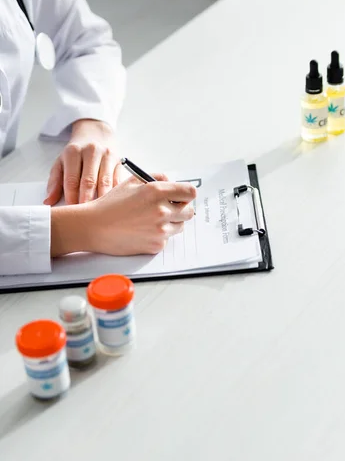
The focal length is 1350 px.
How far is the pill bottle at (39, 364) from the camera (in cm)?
126.5
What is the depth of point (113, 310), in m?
1.30
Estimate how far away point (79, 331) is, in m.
1.29
